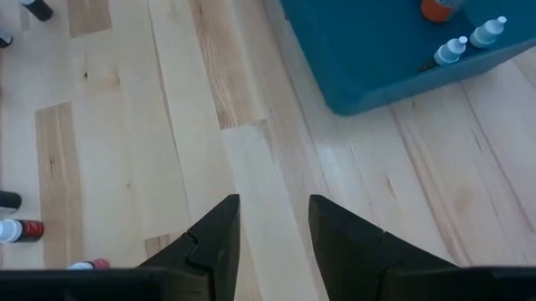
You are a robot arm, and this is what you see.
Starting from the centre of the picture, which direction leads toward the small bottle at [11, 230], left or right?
left
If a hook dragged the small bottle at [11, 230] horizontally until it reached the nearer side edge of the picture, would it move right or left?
left
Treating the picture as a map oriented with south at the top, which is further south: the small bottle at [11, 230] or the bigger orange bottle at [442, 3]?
the bigger orange bottle
